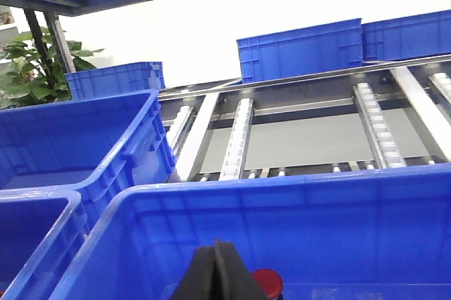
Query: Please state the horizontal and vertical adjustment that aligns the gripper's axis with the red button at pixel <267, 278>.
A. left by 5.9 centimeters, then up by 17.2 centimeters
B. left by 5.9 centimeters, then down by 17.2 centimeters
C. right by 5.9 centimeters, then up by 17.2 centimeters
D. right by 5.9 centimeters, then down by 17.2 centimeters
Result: D.
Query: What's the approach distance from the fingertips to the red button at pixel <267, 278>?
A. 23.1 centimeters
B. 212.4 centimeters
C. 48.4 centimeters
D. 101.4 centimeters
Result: A.
